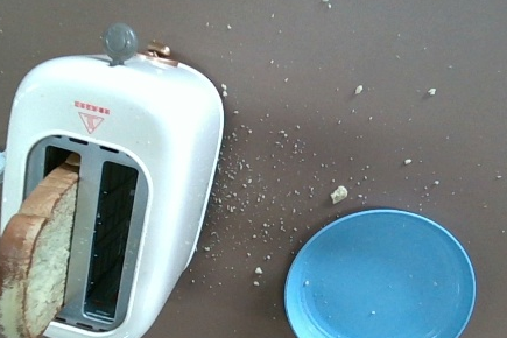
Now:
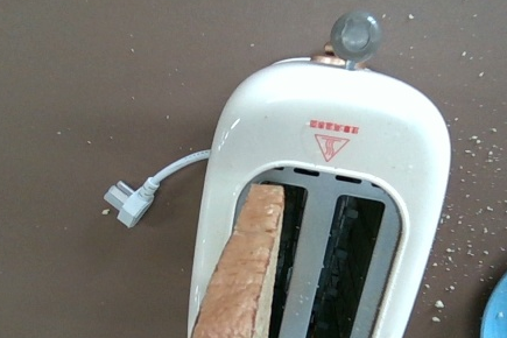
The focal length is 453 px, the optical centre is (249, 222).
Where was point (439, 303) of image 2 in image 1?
[259, 270]
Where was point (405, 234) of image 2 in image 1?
[150, 194]
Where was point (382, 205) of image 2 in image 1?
[136, 171]
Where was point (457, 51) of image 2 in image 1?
[267, 59]
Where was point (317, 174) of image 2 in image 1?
[86, 143]
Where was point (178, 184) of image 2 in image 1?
hidden
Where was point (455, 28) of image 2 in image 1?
[264, 40]
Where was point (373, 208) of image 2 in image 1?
[131, 173]
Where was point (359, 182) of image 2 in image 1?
[117, 152]
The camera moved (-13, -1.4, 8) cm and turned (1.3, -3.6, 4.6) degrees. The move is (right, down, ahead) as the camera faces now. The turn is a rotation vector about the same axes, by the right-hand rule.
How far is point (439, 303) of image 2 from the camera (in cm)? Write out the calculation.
Match in image 1: (259, 270)
Lens distortion: small
Corrected for the turn = (259, 270) rotated by (-1.3, 3.6, -4.6) degrees = (292, 278)
Shift in x = 292 − 439 = -147 px
Pixels from centre = 292 − 249 = 43 px
Depth = (focal length × move right − pixels from centre × move ahead) ÷ shift = (453 × (-13) − 43 × 8) ÷ (-147) = (-5889 − 344) ÷ (-147) = -6233 ÷ (-147) = 42.4 cm
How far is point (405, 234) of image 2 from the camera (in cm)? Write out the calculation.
Match in image 1: (150, 194)
Lens distortion: small
Corrected for the turn = (150, 194) rotated by (-1.3, 3.6, -4.6) degrees = (178, 211)
Shift in x = 178 − 405 = -227 px
Pixels from centre = 178 − 249 = -71 px
Depth = (focal length × move right − pixels from centre × move ahead) ÷ shift = (453 × (-13) − (-71) × 8) ÷ (-227) = (-5889 − (-568)) ÷ (-227) = -5321 ÷ (-227) = 23.4 cm
